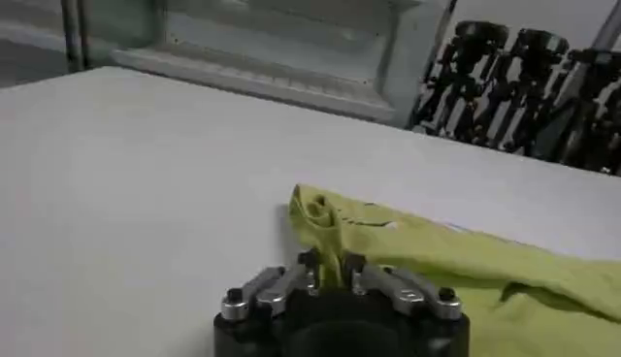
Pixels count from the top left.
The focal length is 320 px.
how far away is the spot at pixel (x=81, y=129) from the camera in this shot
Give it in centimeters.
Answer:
33 centimeters
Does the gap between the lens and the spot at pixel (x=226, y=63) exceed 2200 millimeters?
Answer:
No
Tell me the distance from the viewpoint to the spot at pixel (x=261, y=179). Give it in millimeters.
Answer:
324 millimeters
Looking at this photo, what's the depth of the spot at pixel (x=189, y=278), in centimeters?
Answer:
19 centimeters
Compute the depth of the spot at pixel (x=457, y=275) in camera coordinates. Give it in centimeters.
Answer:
23 centimeters
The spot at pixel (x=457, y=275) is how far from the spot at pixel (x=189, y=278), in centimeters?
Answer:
18 centimeters
